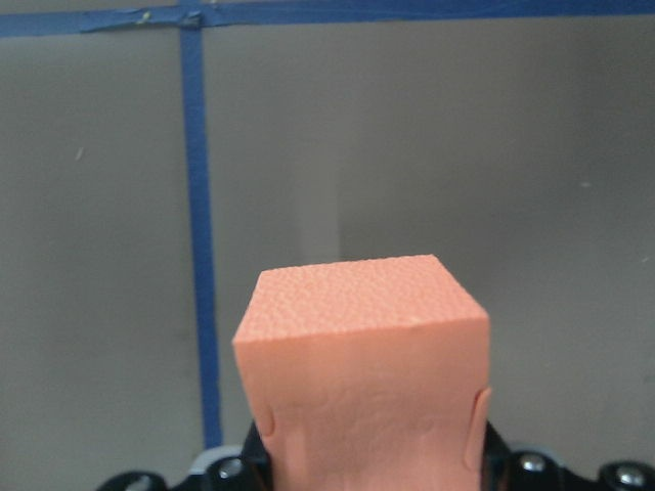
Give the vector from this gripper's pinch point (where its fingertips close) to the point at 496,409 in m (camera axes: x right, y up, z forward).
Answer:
(0.068, -0.020, 0.065)

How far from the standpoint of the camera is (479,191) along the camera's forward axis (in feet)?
0.700

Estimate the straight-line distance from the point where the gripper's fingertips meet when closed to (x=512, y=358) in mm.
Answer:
96

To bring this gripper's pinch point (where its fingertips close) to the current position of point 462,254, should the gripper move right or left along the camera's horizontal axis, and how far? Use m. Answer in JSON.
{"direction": "right", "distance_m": 0.049}

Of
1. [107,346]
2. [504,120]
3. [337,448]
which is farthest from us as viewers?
[107,346]

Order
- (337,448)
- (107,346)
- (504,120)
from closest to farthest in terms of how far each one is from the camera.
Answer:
(337,448) → (504,120) → (107,346)

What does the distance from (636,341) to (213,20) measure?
0.789 ft

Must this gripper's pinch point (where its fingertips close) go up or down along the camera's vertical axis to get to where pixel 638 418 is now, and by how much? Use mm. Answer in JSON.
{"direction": "down", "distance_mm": 24}

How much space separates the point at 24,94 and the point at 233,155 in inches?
3.94

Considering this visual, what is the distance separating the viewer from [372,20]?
0.206 meters

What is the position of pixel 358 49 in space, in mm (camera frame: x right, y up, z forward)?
(13, 86, 207)

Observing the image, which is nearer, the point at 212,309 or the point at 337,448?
the point at 337,448

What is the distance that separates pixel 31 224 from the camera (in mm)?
223

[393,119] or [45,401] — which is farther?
[45,401]

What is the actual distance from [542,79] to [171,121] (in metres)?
0.165

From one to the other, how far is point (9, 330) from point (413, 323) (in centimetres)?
21.6

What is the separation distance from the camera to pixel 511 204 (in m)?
0.214

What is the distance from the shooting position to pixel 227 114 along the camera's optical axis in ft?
0.700

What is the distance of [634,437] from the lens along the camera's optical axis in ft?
0.739

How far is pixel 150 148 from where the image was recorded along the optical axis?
217 mm

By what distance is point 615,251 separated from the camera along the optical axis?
0.214m

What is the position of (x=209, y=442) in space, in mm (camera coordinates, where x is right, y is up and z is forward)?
(-59, -96, 234)

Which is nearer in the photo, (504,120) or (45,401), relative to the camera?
(504,120)

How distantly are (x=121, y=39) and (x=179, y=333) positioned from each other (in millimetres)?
137

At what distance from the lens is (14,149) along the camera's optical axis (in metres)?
0.219

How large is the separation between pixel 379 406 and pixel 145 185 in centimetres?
16.0

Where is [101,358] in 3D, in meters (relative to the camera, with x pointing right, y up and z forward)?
(-0.110, -0.054, 0.231)
